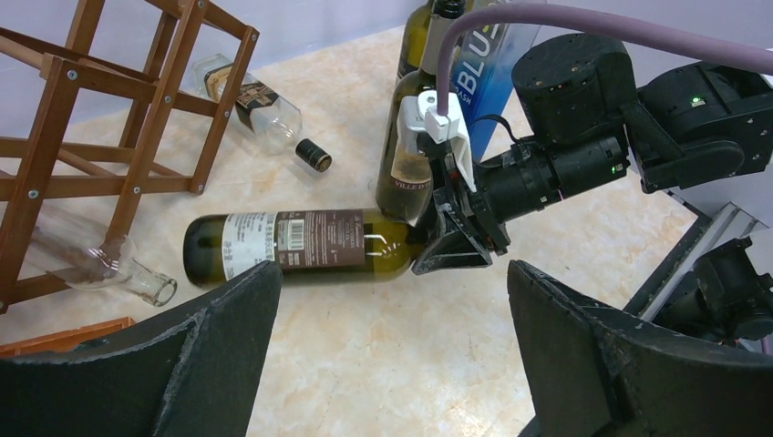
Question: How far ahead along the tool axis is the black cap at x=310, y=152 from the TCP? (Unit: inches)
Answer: 13.5 inches

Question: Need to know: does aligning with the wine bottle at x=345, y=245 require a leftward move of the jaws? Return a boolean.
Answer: true

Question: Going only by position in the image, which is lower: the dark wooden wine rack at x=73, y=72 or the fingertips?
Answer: the fingertips

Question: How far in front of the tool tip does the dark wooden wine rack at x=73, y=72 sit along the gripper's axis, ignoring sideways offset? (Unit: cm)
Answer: 20.8 centimetres

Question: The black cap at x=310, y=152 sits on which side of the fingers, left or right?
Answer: left

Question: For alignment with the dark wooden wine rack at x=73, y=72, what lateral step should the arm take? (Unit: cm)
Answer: left: 25.5 centimetres

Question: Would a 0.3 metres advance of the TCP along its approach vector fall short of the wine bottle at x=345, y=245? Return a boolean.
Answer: false

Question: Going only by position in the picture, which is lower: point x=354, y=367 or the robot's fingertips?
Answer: point x=354, y=367

